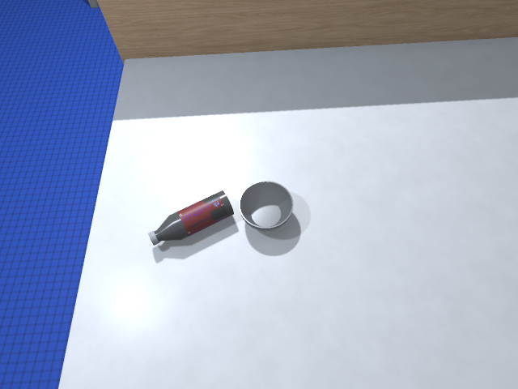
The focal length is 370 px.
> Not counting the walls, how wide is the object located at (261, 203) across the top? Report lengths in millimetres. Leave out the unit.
115
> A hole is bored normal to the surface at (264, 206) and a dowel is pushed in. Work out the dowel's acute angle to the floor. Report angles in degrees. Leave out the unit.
90
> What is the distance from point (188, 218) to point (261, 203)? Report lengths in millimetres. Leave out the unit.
176
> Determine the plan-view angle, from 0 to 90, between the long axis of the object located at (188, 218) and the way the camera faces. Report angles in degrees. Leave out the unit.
64
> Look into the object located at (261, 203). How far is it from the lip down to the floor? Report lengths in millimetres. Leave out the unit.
48
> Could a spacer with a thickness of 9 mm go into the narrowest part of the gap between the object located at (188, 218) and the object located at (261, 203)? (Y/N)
Y
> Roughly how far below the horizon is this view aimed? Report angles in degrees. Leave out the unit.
59
